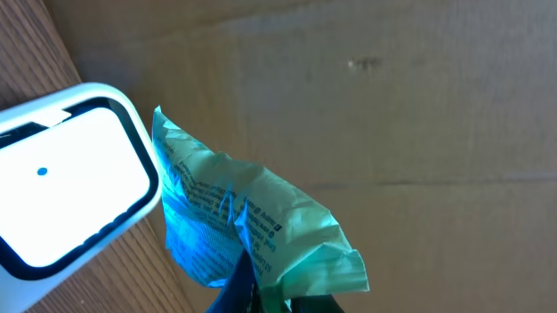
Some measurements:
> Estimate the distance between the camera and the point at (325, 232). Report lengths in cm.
~7.9 cm
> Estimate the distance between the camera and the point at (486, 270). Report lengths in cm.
~24.6 cm
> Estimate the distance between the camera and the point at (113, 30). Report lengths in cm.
~23.1 cm
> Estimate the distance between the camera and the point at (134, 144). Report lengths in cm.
~17.5 cm
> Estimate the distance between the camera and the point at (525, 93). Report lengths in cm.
~18.1 cm
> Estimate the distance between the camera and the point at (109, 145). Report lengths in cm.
~16.3 cm
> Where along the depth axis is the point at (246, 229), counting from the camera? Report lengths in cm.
~8.2 cm
